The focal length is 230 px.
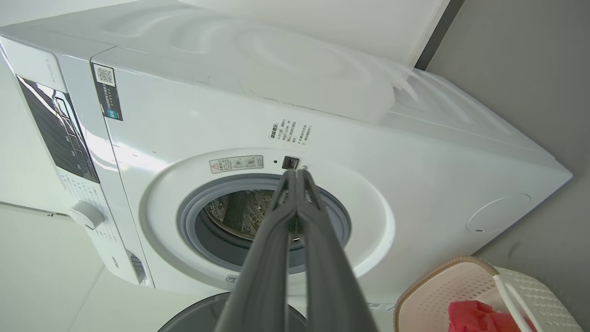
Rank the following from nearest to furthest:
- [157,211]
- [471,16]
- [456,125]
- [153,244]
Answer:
[456,125] → [157,211] → [153,244] → [471,16]

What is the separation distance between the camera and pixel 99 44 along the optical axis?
257 mm

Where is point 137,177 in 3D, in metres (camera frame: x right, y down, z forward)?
(-0.236, 0.021, 0.337)

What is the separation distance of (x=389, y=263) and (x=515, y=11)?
675 mm

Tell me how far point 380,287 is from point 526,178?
41.4 cm

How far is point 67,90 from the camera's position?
254 millimetres

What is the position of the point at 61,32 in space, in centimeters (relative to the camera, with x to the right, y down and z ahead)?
(-28.2, -15.9, 25.5)

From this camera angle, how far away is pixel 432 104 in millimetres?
436

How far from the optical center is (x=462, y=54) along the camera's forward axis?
0.656 meters

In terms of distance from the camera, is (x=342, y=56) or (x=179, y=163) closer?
(x=179, y=163)

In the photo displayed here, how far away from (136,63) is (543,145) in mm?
690

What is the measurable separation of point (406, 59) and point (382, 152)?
0.675 meters

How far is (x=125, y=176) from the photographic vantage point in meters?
0.337

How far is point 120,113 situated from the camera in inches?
10.61

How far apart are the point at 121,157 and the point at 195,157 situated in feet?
0.332

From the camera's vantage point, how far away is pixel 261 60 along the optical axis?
36.3 centimetres

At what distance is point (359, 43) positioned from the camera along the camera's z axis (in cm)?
76.9

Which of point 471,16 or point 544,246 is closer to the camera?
point 544,246

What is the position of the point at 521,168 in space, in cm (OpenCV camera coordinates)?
(35.2, 0.7, 33.4)

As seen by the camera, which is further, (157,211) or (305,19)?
(305,19)

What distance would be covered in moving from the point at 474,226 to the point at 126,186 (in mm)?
621

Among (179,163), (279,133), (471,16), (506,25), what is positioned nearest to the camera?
(279,133)

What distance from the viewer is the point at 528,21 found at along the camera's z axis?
1.553ft
